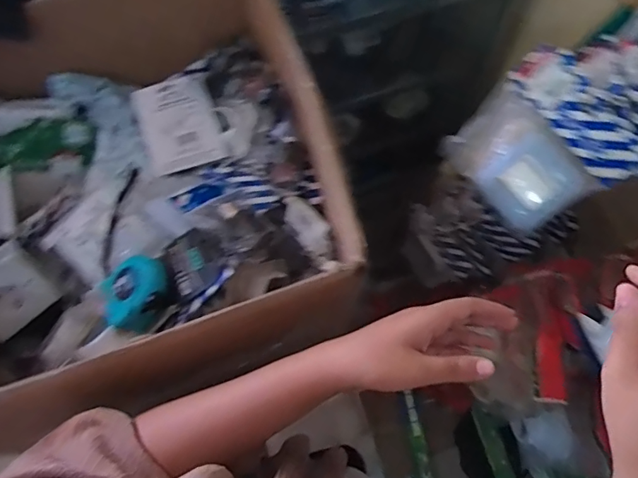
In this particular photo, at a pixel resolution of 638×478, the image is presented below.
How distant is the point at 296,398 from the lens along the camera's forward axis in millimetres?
350

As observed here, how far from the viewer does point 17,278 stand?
589 millimetres

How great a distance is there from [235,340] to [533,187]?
0.336 meters

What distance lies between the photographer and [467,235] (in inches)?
30.44

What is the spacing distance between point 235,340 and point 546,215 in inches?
13.42

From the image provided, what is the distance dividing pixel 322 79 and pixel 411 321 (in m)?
0.889

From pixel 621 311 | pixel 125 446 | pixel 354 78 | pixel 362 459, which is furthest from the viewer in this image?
pixel 362 459

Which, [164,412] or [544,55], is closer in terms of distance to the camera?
[164,412]

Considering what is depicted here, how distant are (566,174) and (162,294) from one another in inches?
17.04

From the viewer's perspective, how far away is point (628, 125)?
48.0 cm

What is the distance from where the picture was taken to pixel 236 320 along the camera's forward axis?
0.418 meters

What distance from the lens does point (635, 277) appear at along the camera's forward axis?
0.920 ft

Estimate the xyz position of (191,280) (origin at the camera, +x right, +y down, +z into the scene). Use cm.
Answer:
(-13.7, 4.4, 51.7)

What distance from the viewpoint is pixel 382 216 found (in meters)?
1.422

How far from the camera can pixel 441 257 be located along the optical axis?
2.657 ft

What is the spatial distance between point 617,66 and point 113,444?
0.601 m

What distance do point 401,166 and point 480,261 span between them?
0.639 meters

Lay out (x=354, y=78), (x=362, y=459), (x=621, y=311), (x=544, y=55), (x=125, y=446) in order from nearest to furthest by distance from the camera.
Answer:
(x=621, y=311) < (x=125, y=446) < (x=544, y=55) < (x=354, y=78) < (x=362, y=459)

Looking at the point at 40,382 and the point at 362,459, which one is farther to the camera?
the point at 362,459

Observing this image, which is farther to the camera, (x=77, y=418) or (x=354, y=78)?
(x=354, y=78)

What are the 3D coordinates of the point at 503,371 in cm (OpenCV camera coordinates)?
(25.9, 18.6, 68.2)

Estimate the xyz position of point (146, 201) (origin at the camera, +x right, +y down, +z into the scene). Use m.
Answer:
(-0.215, -0.047, 0.602)

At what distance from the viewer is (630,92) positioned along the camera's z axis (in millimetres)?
502
